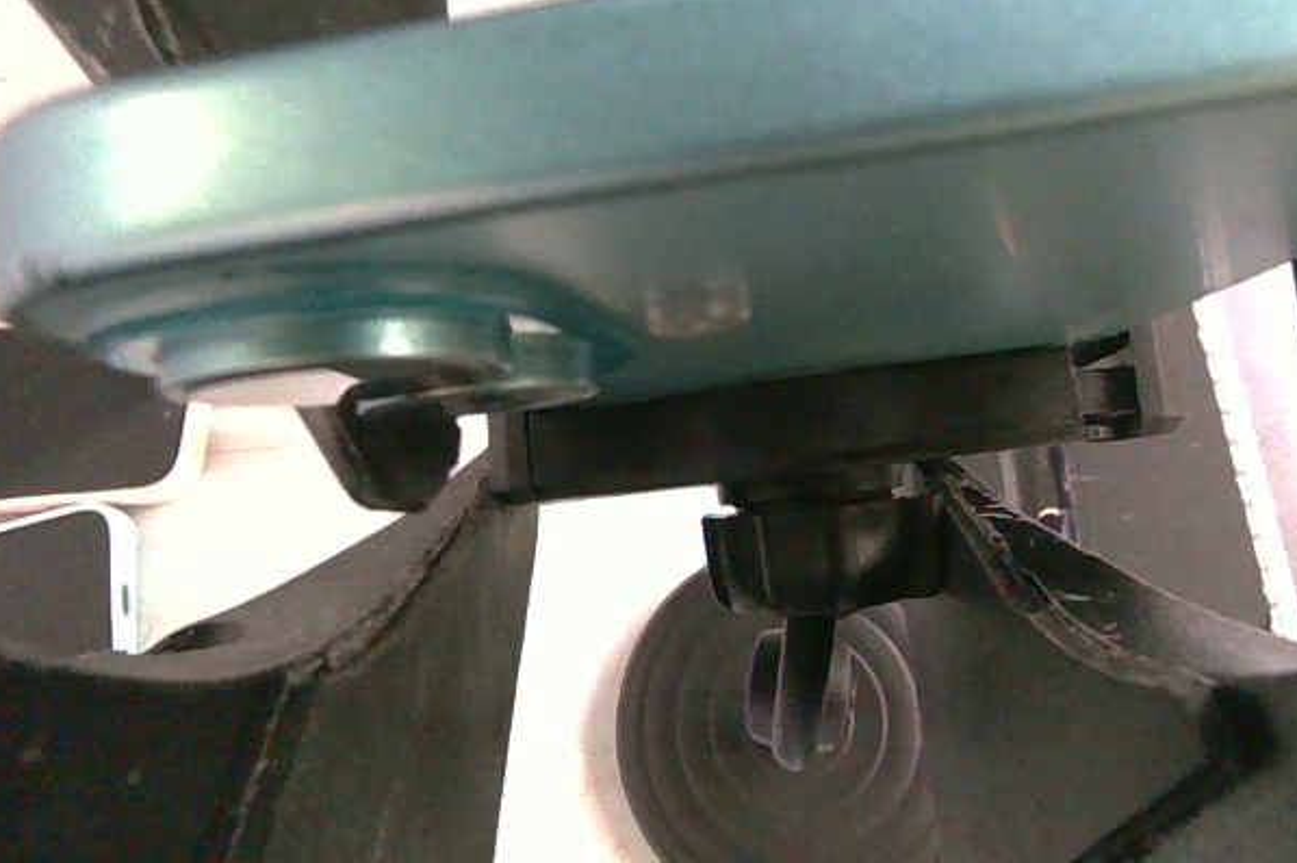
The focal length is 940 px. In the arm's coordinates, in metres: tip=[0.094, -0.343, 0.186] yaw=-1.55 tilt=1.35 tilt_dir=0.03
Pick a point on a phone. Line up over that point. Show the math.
Phone: pixel (29, 580)
Where the gripper would land: (765, 641)
Offset right in the image ≈ -0.249 m
Offset up in the image ≈ 0.021 m
Image right, in the arm's axes = (cos(yaw), sin(yaw)) = (cos(-1.55), sin(-1.55)) = (0.021, -1.000)
Image up, in the arm's axes = (-sin(yaw), cos(yaw)) = (1.000, 0.021)
Move = offset right × image right + offset up × image up = -0.249 × (0.021, -1.000) + 0.021 × (1.000, 0.021) = (0.016, 0.249) m
Target = tip + move = (0.094, -0.343) + (0.016, 0.249) = (0.110, -0.094) m
Distance to move = √(0.016² + 0.249²) = 0.250 m
Already lined up (within 0.02 m)? 0.250 ≥ 0.02, so no
